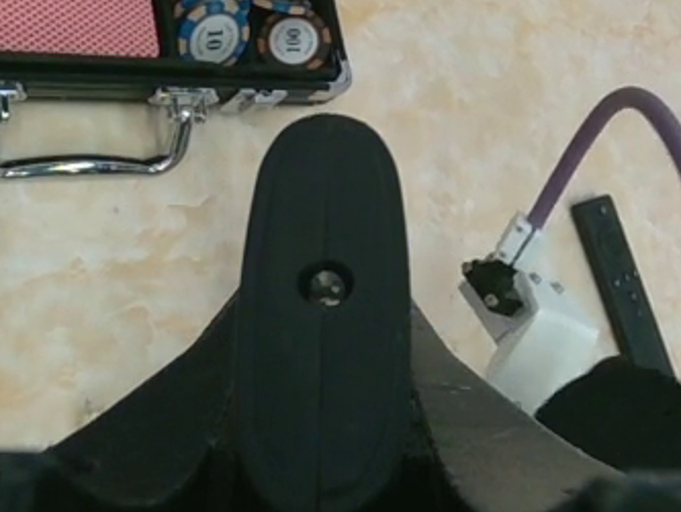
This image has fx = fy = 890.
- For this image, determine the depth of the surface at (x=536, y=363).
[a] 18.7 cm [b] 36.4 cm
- b
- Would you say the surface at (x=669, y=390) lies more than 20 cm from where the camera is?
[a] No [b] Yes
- b
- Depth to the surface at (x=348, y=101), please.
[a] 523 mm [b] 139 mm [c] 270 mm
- a
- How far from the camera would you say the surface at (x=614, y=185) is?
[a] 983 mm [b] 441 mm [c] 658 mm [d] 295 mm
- c
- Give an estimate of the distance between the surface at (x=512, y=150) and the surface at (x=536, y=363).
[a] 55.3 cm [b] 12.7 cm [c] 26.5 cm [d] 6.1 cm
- c
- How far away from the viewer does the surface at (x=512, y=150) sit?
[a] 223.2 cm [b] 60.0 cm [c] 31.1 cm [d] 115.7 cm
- b
